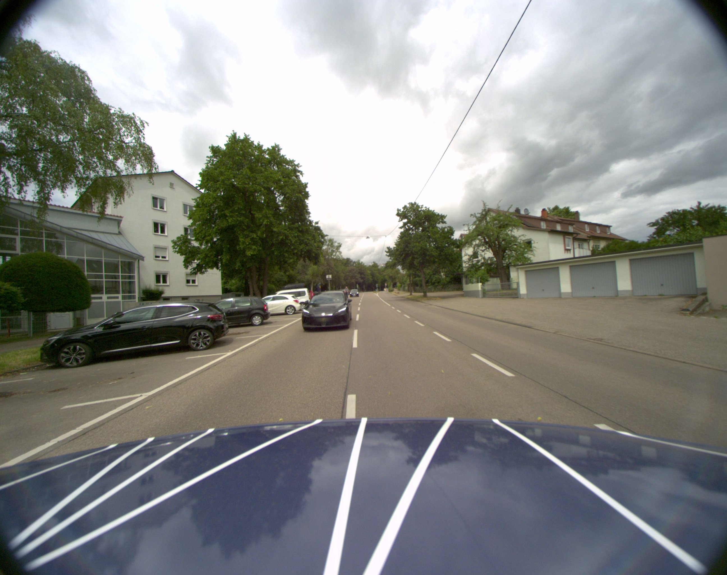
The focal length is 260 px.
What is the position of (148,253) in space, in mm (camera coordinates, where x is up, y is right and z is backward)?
(3628, -21662, -25504)

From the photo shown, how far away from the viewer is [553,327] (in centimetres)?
901

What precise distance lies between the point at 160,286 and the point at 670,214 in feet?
173

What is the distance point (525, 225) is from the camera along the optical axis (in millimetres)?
30282

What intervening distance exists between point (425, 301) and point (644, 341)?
1911 cm

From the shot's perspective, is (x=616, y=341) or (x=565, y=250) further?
(x=565, y=250)

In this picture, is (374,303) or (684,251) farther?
(374,303)

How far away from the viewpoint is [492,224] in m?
27.9

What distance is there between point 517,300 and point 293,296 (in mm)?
16481

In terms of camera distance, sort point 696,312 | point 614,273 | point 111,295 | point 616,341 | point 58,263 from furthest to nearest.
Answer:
point 111,295, point 614,273, point 58,263, point 696,312, point 616,341

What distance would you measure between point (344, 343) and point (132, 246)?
24328 mm

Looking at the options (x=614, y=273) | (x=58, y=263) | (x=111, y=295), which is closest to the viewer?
(x=58, y=263)

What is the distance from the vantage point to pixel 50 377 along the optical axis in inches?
237

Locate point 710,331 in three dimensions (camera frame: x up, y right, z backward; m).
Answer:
(-1.10, 9.36, -6.92)

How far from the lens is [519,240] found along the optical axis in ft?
89.9

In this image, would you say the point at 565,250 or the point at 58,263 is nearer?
the point at 58,263

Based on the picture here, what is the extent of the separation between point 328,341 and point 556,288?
17.2 meters

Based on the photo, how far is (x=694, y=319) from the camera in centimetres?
837

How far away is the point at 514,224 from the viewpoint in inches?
1024

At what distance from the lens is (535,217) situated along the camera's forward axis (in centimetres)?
3195

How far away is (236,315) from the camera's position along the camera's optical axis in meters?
11.9

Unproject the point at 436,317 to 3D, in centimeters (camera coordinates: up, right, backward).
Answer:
(-149, 395, -1406)

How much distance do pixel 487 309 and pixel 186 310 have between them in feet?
50.2
